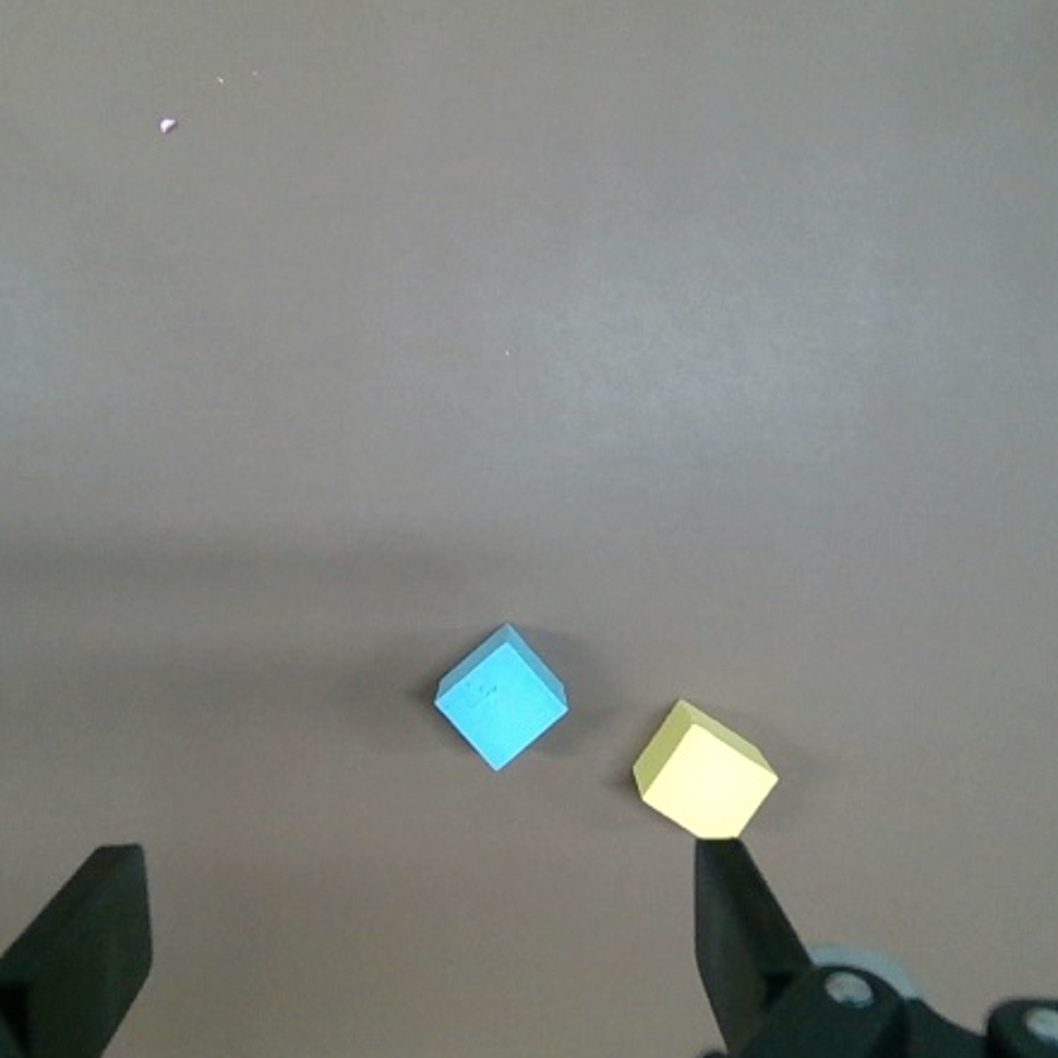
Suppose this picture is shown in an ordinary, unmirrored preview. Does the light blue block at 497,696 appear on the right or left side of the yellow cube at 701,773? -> left
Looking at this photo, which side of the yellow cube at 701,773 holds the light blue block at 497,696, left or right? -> left
